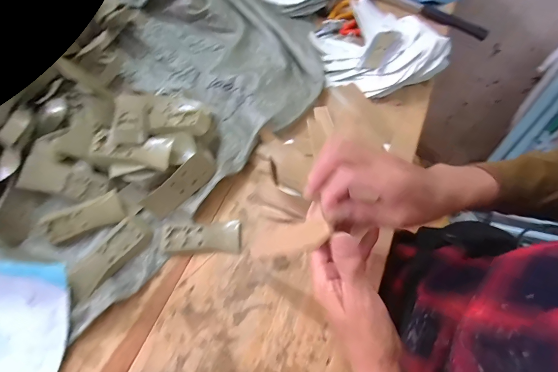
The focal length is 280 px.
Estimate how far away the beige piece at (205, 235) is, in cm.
36.9
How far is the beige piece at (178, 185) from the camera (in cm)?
38.3
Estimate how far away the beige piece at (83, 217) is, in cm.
36.8
